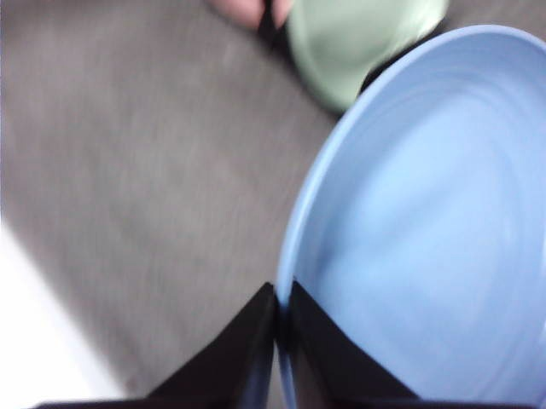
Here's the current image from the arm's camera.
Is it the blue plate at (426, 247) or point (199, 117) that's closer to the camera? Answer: blue plate at (426, 247)
